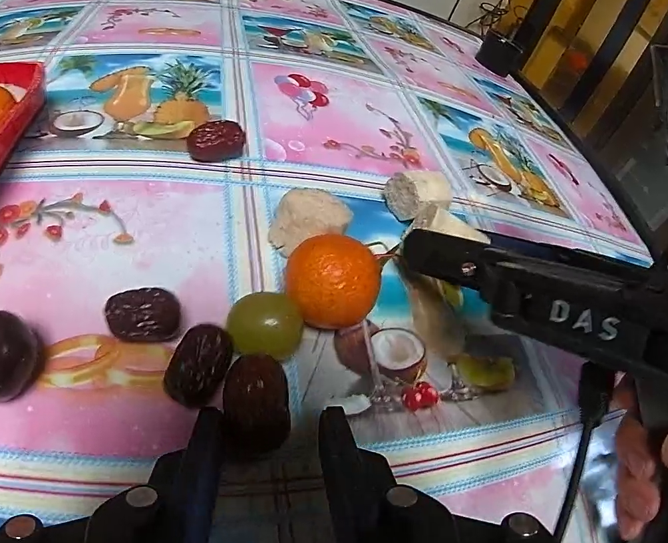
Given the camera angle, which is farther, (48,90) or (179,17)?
(179,17)

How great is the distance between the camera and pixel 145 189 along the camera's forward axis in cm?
17.1

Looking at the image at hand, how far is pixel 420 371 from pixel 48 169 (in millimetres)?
196

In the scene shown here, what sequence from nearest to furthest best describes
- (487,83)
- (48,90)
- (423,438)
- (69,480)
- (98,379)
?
(69,480), (98,379), (423,438), (48,90), (487,83)

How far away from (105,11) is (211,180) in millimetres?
292

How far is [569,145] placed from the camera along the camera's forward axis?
1.521ft

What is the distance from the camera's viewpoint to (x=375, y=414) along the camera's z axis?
0.466ft

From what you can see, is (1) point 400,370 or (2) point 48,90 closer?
(1) point 400,370

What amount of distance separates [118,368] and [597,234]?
383 mm

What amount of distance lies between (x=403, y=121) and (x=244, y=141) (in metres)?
0.147

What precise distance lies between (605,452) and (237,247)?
0.713ft

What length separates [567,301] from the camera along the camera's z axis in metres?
0.098

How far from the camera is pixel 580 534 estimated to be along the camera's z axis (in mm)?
136

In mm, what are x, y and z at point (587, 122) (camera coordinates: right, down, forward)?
(1068, -631, 1385)

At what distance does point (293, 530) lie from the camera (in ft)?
0.351

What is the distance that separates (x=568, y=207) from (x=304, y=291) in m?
0.300

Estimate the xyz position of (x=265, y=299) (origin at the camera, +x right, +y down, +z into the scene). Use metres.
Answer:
(-0.023, 0.009, 0.133)

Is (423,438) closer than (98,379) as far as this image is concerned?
No

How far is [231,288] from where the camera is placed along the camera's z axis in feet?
0.507

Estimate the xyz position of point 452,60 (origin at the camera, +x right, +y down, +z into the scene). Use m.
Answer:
(0.167, -0.283, 0.486)

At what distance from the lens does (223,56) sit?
0.276m

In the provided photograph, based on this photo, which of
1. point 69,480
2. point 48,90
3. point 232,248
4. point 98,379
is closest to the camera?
point 69,480

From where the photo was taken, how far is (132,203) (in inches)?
6.44
